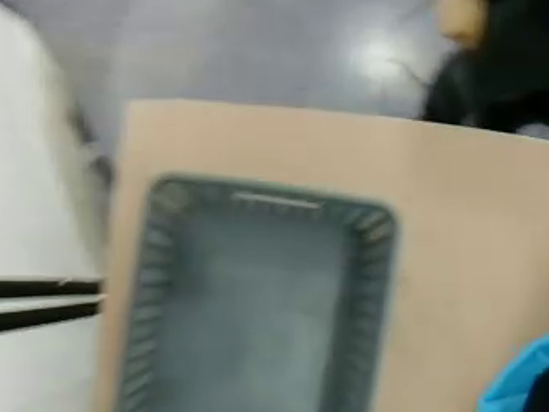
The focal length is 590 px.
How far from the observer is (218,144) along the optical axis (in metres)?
0.639

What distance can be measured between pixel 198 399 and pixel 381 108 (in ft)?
3.613

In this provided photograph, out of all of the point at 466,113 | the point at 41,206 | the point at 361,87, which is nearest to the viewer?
the point at 466,113

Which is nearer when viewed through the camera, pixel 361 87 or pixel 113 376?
pixel 113 376

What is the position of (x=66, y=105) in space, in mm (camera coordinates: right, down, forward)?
(-558, -285, 1538)

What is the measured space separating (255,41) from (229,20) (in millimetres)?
96

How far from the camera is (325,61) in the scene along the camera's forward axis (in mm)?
1550

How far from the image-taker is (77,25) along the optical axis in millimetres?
1588

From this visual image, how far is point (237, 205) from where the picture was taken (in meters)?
0.598

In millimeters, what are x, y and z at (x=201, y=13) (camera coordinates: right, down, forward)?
(-187, -532, 1575)

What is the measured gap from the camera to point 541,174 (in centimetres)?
63.2

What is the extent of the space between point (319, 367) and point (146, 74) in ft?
3.807

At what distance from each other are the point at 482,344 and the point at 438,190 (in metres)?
0.172

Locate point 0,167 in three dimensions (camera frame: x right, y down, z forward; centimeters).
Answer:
(-57.3, -9.3, 116.2)

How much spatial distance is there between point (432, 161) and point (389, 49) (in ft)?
3.266

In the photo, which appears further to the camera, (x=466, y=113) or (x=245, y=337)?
(x=466, y=113)

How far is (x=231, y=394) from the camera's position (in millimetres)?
601

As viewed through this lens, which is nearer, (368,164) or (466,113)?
(368,164)

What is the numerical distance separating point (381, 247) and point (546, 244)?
22.5 centimetres

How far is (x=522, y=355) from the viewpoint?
0.599m

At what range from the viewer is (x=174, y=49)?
156.7 centimetres

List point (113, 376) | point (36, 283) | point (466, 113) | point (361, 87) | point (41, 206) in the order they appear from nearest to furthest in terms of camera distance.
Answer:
point (113, 376) < point (36, 283) < point (466, 113) < point (41, 206) < point (361, 87)

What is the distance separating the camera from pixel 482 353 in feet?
1.995
